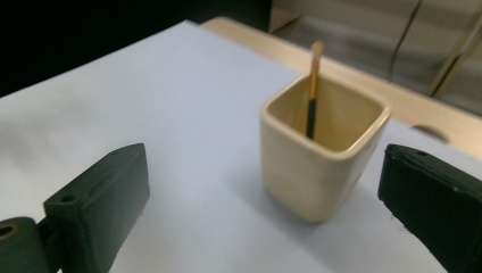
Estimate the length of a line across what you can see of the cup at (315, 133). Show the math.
Actual size ≈ 12.8 cm
Edges: (281, 201), (341, 82)
Size in pixels = √((341 - 281)² + (201 - 82)²) = 133 px
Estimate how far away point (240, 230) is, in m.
0.247
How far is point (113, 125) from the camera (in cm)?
36.3
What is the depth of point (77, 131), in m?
0.361
